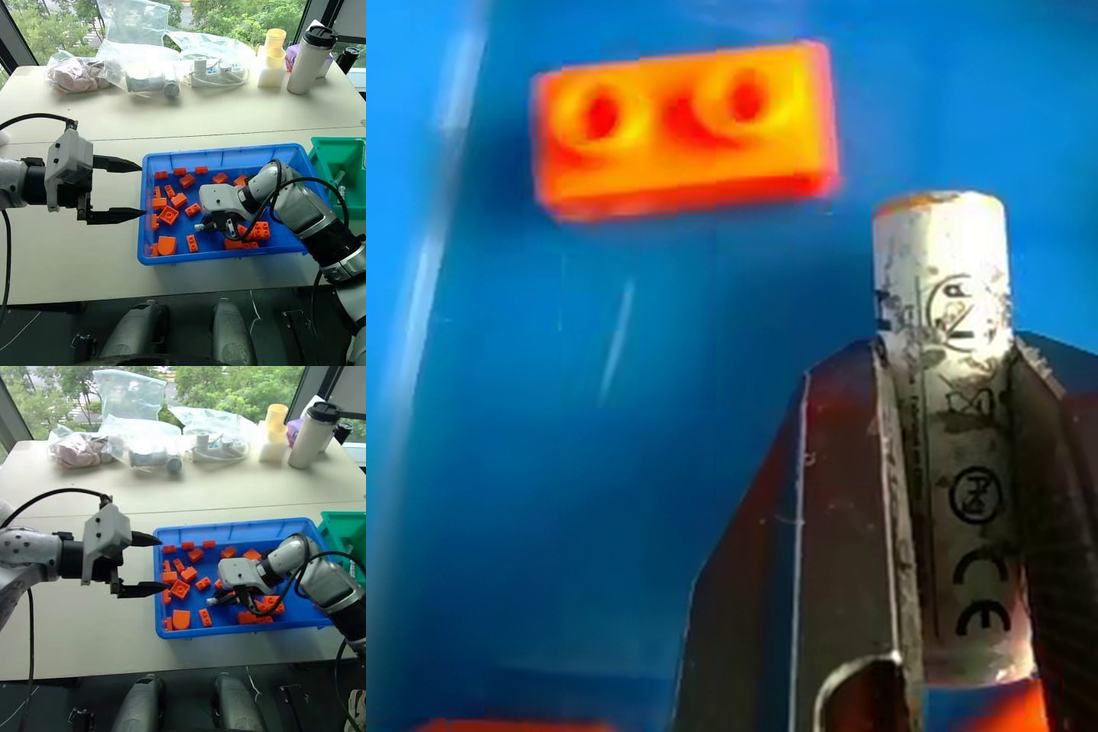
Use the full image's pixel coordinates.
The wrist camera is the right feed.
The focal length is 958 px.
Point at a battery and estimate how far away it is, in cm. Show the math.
Pixel: (946, 411)
Edges: (936, 194), (973, 686)
Span in pixels = sqrt((973 - 936)^2 + (686 - 194)^2) = 493 px
Real span: about 4.9 cm
Depth = focal length * real span / span in pixels = 958 * 4.9 / 493 = 9.5 cm
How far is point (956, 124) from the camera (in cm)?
12.6
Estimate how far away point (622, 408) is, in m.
0.118
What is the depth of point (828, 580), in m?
0.065
